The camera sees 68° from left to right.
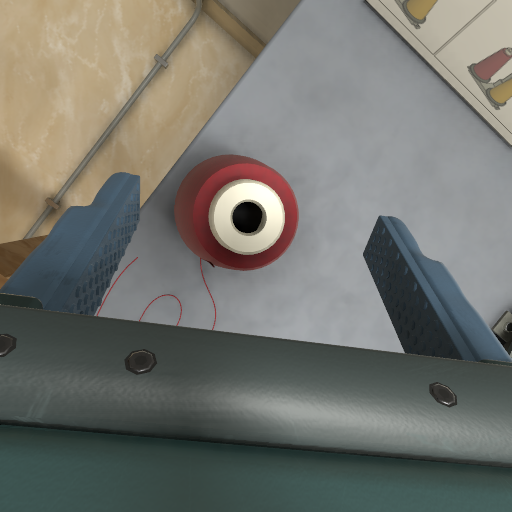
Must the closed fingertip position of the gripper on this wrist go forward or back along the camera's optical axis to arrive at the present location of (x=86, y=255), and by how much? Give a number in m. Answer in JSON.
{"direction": "back", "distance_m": 0.055}

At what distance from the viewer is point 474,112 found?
1.123 ft

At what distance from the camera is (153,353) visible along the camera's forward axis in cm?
6.0

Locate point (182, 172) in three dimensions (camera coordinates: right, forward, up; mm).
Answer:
(-62, 319, 70)

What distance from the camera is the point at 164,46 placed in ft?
3.47

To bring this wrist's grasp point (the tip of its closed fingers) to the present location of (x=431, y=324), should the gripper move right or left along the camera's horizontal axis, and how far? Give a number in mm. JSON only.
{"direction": "right", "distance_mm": 47}

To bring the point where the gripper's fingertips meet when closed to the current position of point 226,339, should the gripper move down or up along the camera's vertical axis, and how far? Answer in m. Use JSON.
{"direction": "down", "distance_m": 0.030}

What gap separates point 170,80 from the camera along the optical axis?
42.20 inches

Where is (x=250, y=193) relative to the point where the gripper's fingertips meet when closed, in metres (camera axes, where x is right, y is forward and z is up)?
(-0.004, 0.022, 0.013)

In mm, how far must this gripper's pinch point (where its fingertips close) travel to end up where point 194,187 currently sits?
60

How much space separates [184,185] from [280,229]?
0.11 meters

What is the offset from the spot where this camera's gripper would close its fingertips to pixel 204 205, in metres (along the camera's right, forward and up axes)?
(-0.026, 0.032, 0.009)

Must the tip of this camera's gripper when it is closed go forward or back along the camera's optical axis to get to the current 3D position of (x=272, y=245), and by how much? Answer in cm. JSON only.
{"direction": "forward", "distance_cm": 3.9}

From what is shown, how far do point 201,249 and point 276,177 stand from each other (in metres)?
0.05

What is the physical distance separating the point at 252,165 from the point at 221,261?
0.05 m

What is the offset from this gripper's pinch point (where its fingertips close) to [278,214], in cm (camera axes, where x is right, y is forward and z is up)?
(0.9, 2.5, 0.4)

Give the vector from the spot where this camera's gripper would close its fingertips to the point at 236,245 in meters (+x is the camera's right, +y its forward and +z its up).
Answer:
(-0.010, 0.024, -0.011)

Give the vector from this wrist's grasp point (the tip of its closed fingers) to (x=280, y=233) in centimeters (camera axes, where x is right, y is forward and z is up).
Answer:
(1.0, 2.8, -0.5)

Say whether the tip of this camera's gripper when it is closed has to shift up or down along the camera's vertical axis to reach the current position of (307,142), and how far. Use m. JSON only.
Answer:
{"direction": "up", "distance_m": 0.083}

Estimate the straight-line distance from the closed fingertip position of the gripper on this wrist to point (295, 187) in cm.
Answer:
18.8
